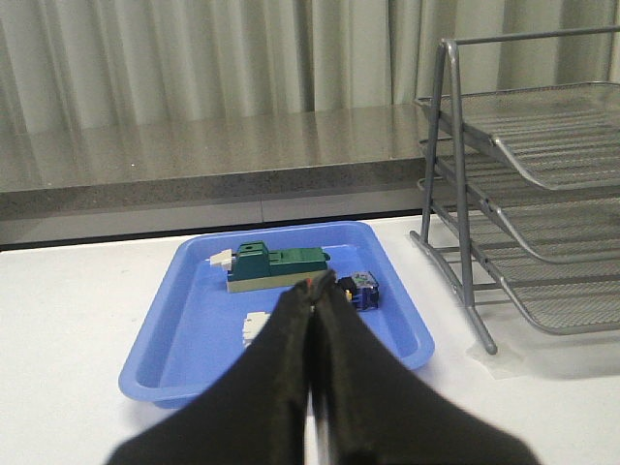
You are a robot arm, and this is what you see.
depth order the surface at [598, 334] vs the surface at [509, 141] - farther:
the surface at [509, 141]
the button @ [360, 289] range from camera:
0.494 meters
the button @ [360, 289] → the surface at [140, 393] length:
0.230 meters
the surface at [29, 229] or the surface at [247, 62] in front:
the surface at [29, 229]
